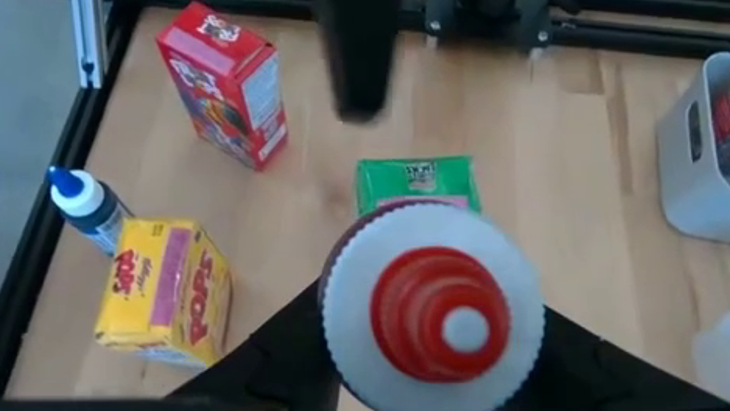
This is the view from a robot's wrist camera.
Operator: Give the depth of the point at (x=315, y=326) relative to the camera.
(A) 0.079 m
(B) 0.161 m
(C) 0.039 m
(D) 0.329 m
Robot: A
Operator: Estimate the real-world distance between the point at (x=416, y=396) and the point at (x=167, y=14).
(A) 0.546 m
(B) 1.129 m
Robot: A
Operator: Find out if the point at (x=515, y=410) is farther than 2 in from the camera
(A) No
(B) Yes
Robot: B
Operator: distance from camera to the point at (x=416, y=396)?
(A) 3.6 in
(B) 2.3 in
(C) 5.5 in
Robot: B
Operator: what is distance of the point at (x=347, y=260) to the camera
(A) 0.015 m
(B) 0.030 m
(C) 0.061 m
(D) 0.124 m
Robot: C
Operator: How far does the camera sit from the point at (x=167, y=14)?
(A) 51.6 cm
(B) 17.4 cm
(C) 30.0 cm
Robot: A
